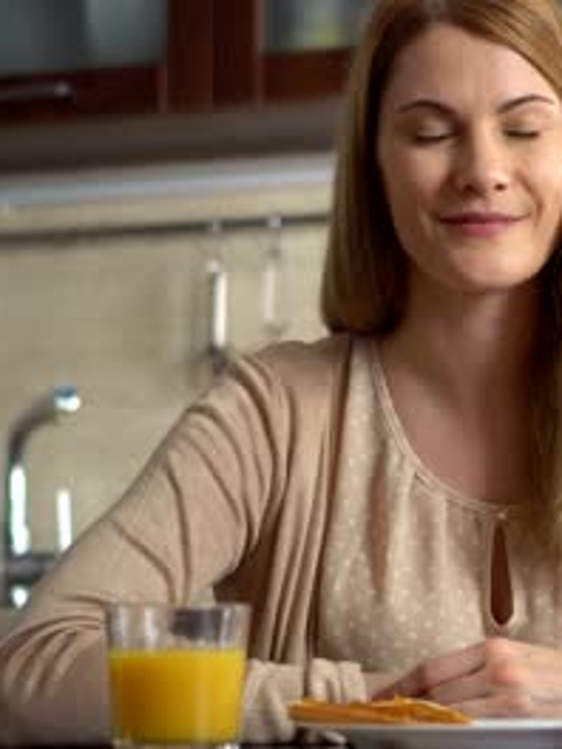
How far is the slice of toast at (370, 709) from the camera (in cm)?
204.3
